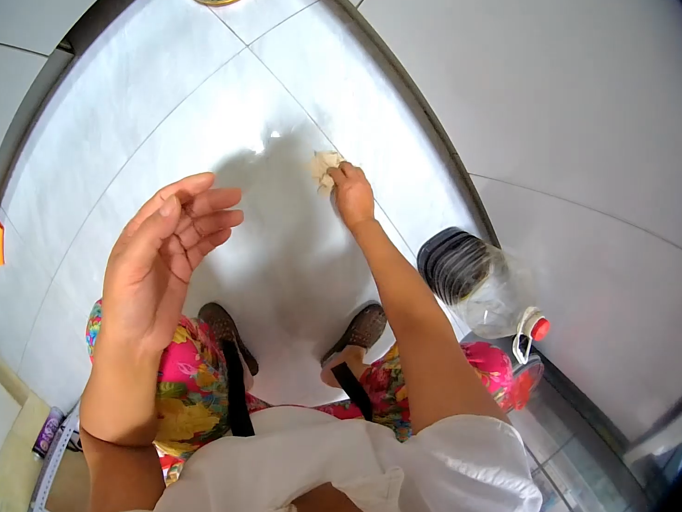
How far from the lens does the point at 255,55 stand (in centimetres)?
44.9

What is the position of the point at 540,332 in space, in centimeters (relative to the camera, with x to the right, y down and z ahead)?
(36.7, 14.5, 41.2)

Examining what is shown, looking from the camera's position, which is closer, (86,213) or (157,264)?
(157,264)

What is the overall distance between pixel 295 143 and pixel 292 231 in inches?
7.28

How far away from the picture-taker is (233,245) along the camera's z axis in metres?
0.595

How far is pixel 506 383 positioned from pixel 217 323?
600mm

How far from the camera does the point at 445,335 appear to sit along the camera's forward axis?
1.112 feet

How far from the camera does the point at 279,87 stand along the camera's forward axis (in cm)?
48.6

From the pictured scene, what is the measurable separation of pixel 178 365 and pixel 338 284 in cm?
43.1

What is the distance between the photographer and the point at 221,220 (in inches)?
8.58

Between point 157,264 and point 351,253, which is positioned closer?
point 157,264

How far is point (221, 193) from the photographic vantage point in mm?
201

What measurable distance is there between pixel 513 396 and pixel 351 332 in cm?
51.8

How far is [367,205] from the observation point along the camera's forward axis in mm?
516

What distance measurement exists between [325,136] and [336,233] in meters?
0.211

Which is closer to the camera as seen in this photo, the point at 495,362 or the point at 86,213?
the point at 495,362

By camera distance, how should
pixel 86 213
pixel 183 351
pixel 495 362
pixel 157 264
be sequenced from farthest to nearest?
pixel 86 213 > pixel 495 362 > pixel 183 351 > pixel 157 264

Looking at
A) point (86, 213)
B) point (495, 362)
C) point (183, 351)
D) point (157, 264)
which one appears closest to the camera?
point (157, 264)

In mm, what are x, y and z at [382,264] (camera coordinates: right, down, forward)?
(65, 14, 449)

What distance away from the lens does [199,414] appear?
30.4 centimetres

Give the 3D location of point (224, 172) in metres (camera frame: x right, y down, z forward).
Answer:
(-0.239, -0.171, 0.535)

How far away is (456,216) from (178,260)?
0.670 m

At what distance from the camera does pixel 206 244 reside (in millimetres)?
228
